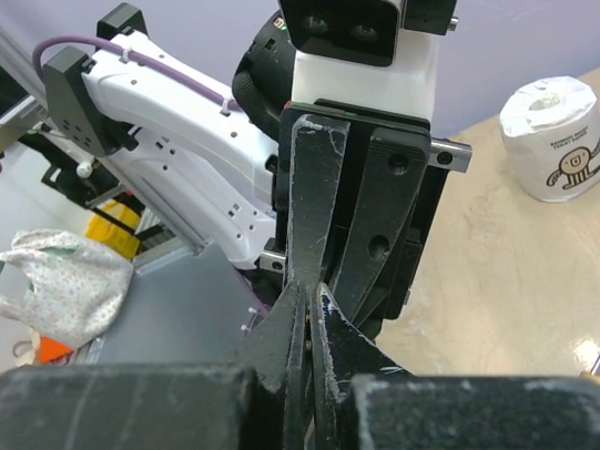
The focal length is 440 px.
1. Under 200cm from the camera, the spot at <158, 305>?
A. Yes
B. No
A.
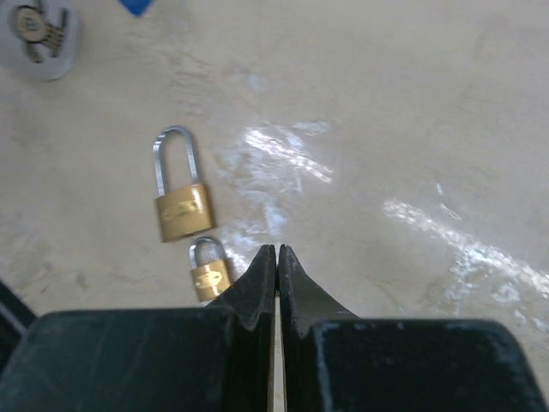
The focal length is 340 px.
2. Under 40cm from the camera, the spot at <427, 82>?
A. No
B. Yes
B.
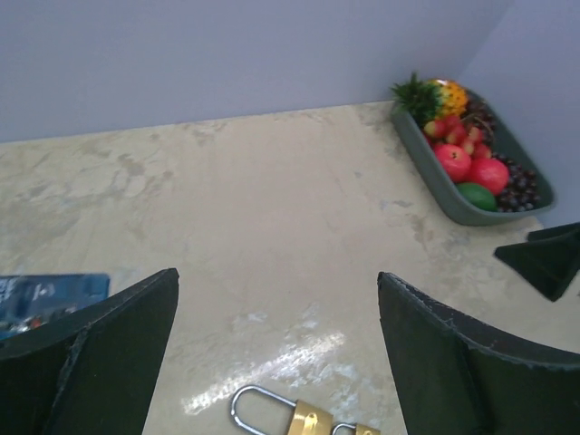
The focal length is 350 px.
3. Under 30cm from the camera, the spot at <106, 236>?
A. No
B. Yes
A.
